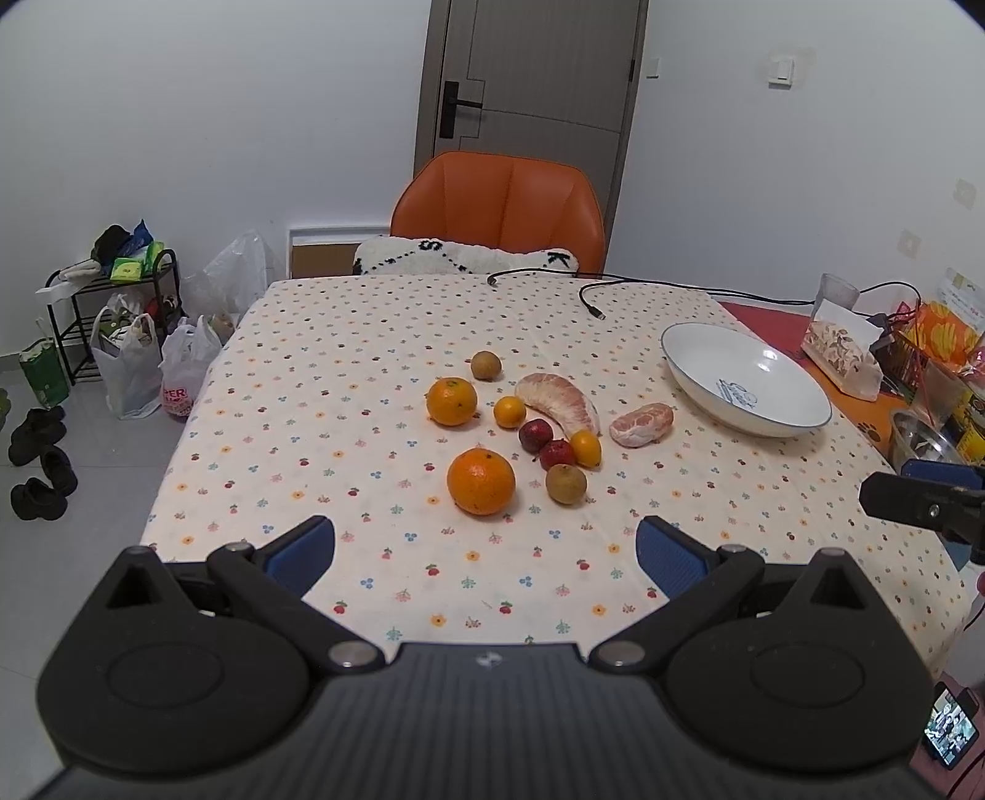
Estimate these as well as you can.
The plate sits 18.5 inches from the camera.
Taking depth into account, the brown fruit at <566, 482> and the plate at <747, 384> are 12.3 inches apart.
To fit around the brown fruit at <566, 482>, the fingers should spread 1.1 inches.
